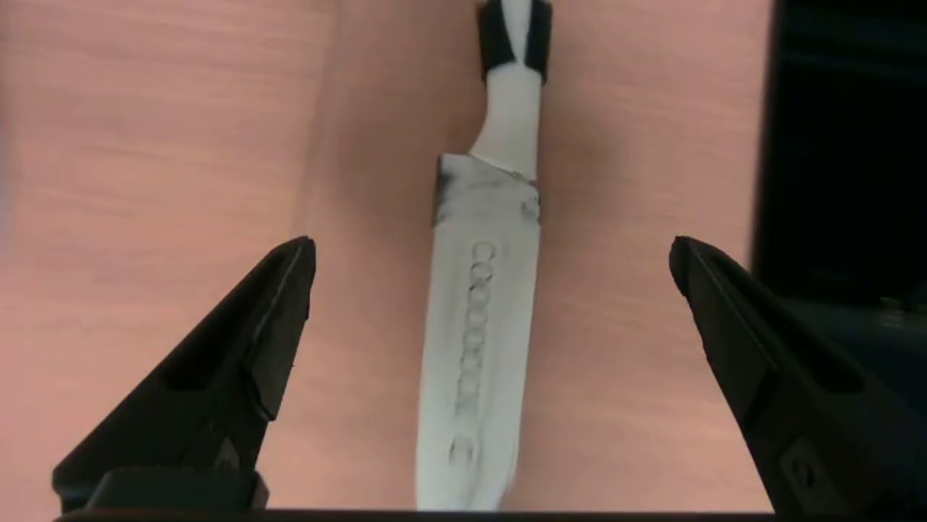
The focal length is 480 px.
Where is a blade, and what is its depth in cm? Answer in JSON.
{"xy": [487, 216], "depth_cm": 21.7}
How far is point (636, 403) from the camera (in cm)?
22.3
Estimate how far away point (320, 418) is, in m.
0.216
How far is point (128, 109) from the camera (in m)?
0.233
